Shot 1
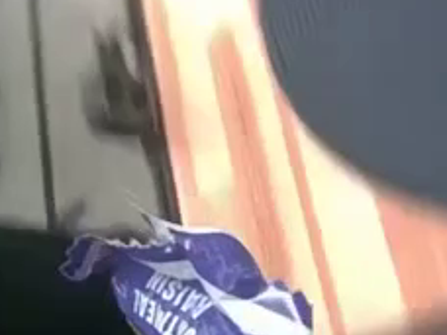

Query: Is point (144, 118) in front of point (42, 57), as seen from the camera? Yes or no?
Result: Yes.
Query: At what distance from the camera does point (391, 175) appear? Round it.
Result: 32 cm.
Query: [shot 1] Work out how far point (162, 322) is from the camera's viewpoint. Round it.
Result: 8 cm.
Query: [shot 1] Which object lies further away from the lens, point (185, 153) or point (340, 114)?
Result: Point (185, 153).
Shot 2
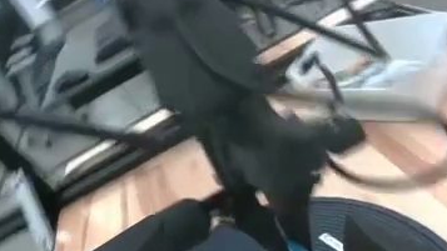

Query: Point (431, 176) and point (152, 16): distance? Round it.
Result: 35 cm.
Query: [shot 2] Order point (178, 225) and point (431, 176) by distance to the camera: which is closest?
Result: Point (178, 225).
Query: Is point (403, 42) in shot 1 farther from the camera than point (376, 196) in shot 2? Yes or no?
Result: No.
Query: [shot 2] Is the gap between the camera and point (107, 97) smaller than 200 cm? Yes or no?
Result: Yes.
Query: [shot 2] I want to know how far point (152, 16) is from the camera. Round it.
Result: 24 cm.
